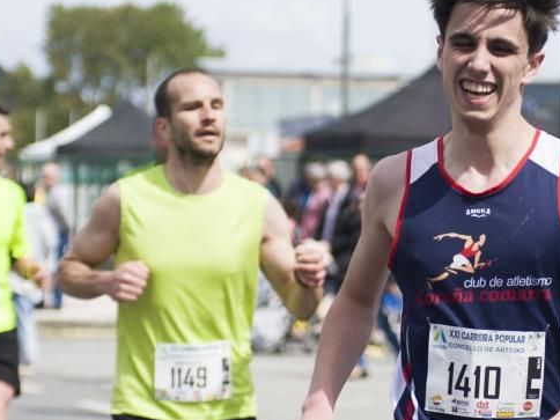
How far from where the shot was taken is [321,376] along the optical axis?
4.25 m

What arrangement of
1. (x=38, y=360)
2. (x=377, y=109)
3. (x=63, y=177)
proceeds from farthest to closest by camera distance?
(x=63, y=177)
(x=377, y=109)
(x=38, y=360)

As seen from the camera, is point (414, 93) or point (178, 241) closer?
point (178, 241)

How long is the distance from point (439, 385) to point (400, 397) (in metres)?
0.15

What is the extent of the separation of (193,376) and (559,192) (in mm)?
2364

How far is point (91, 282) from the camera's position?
251 inches

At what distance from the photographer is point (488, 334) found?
4.01 m

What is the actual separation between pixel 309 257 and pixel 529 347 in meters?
2.08

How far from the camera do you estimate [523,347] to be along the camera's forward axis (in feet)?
13.1

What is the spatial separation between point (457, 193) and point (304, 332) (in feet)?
53.4

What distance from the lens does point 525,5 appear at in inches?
158

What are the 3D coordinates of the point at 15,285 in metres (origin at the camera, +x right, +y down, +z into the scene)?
(-1.96, 0.56, 15.00)

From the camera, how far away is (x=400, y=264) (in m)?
4.12

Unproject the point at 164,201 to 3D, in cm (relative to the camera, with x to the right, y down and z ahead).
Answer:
(-36, -3, 635)

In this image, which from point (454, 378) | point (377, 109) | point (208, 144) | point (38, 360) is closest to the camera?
point (454, 378)

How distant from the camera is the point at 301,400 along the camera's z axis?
15182 mm

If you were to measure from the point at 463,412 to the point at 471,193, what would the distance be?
0.44 meters

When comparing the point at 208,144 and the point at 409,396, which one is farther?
the point at 208,144

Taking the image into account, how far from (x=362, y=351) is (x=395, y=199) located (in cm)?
43

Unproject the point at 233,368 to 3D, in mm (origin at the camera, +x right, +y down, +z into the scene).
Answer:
(-146, 495, 6257)

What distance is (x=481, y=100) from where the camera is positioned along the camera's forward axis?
158 inches

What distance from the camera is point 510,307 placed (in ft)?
13.1

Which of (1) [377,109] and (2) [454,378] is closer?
(2) [454,378]
